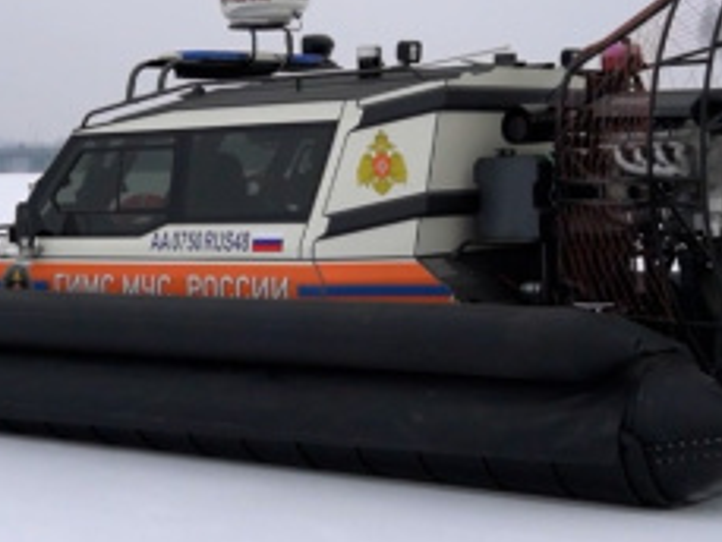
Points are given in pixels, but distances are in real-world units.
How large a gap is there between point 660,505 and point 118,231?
284cm

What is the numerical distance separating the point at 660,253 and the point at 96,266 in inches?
102

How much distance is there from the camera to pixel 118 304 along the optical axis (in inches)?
262

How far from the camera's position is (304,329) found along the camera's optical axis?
6040 millimetres

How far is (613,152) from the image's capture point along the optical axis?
6.05 meters

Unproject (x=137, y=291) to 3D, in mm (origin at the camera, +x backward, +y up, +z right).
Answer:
(-7089, -88, -955)

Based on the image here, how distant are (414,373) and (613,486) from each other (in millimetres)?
802

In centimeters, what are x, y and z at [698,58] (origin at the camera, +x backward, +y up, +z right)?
(-589, 75, 119)

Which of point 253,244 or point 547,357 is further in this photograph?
point 253,244

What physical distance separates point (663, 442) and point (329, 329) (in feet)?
4.20

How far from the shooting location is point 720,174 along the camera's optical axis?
5.90m

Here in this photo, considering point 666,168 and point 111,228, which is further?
point 111,228

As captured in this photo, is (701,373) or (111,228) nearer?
(701,373)

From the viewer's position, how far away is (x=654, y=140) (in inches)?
227

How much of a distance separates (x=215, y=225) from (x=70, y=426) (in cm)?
103

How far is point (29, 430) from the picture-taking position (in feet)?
23.9

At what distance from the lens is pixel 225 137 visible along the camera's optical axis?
700cm

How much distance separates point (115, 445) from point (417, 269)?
1.68 meters

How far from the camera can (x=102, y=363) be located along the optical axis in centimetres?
674

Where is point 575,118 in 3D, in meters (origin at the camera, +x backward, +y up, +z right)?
(-6.24, 0.57, 0.80)

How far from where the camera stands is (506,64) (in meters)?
6.58
